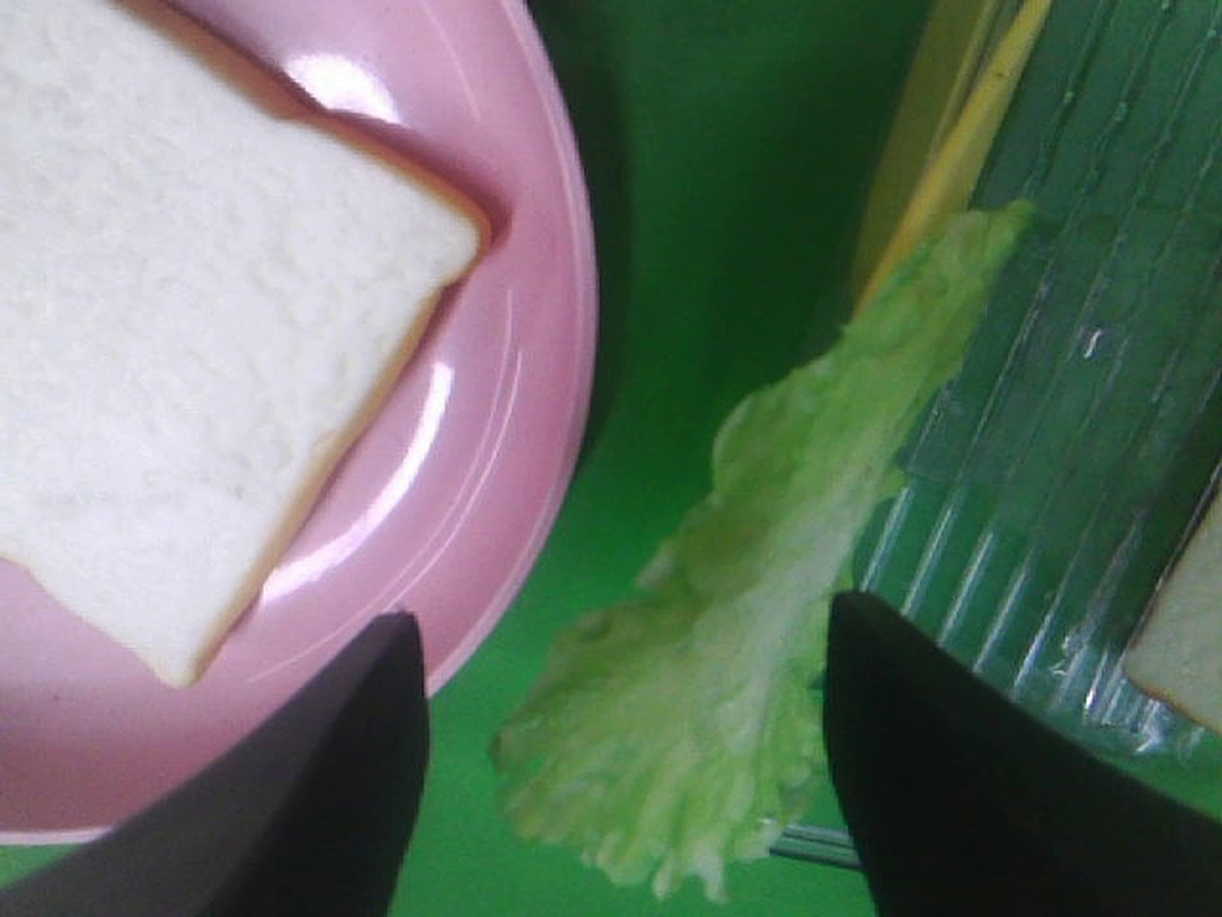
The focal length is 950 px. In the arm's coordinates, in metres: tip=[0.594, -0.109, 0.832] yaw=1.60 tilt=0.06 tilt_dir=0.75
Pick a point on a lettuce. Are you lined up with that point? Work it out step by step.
Lettuce: pixel (764, 631)
Going straight down, the gripper lands at: (612, 670)
Gap right in the picture ≈ 0.025 m
Gap up in the picture ≈ -0.011 m (measured in the arm's xy plane; from this camera angle, the point appears above the landing spot)
Picture right, in the arm's axes = (cos(yaw), sin(yaw)) = (cos(1.60), sin(1.60)) = (-0.029, 1.000)
Picture up, in the arm's axes = (-sin(yaw), cos(yaw)) = (-1.000, -0.029)
Move = gap right × picture right + gap up × picture up = 0.025 × (-0.029, 1.000) + (-0.011) × (-1.000, -0.029) = (0.010, 0.025) m
Target = tip + move = (0.594, -0.109) + (0.010, 0.025) = (0.604, -0.084) m
Distance to move = √(0.010² + 0.025²) = 0.027 m
Lined up (within 0.02 m)? 0.027 ≥ 0.02, so no
